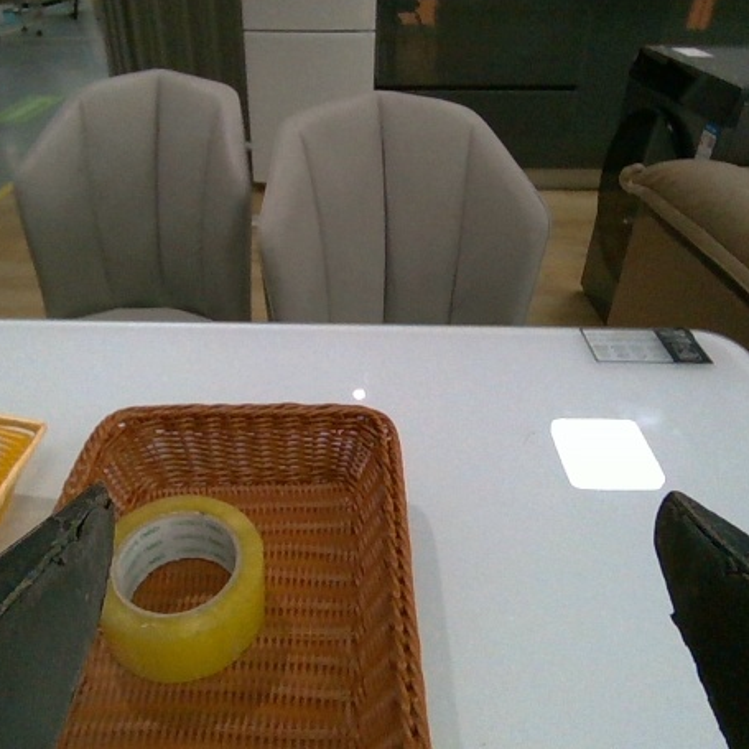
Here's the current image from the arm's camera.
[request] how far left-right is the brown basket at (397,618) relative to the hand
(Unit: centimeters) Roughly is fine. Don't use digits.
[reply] Three centimetres to the right
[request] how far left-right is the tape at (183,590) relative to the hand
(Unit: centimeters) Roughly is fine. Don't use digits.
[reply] Eleven centimetres to the left
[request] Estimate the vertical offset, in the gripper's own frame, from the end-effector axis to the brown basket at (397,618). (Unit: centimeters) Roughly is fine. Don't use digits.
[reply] Twenty-five centimetres down
